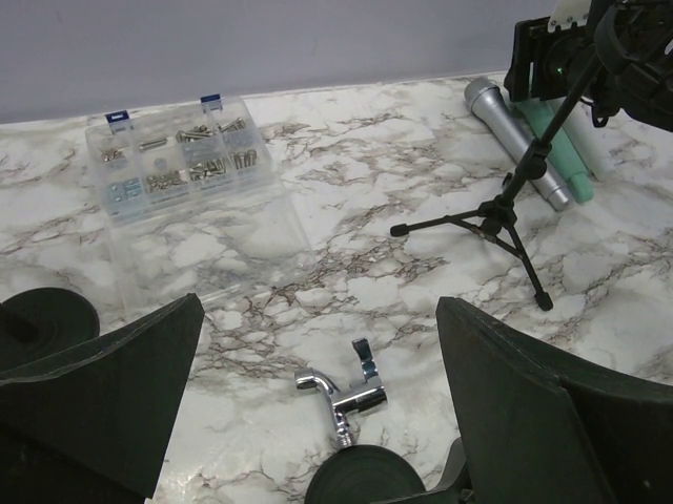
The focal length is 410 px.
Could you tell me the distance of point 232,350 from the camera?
415mm

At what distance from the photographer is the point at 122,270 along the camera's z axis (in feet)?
1.48

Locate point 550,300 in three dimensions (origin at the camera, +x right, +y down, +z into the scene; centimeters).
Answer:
(23.6, 4.9, 45.8)

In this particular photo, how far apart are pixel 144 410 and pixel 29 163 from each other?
0.55 m

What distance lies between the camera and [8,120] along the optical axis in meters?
0.55

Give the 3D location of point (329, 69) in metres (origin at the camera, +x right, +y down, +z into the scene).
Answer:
(-0.015, -0.283, 0.620)

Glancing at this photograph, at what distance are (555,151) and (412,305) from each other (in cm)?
31.7

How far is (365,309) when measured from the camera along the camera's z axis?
1.477ft

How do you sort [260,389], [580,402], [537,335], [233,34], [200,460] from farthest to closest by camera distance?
[233,34] > [537,335] > [260,389] > [200,460] > [580,402]

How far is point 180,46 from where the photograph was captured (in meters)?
0.53

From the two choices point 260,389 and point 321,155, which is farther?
point 321,155

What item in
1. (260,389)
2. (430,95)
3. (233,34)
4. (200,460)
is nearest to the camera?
(200,460)

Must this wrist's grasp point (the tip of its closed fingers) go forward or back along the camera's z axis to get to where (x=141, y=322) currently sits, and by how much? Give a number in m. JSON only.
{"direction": "back", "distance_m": 0.033}

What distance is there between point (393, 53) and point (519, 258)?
0.37 m

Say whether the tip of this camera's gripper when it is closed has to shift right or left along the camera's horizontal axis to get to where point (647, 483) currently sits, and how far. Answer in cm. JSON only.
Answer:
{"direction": "right", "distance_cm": 4.7}

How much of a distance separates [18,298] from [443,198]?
49.0 centimetres

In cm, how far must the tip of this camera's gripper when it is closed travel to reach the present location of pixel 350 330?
29.4

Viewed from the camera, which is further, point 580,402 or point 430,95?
point 430,95

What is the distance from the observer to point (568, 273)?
496 millimetres

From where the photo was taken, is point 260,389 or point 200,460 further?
point 260,389

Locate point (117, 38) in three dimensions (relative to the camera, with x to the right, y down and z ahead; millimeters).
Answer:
(-274, -270, 503)

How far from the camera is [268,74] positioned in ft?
1.97

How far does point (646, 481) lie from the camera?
0.178ft

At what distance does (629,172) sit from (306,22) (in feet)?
1.66

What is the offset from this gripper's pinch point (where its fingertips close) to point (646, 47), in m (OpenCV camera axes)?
(0.159, -0.123, 0.054)

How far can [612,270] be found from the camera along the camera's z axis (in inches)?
19.85

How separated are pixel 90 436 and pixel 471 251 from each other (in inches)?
18.49
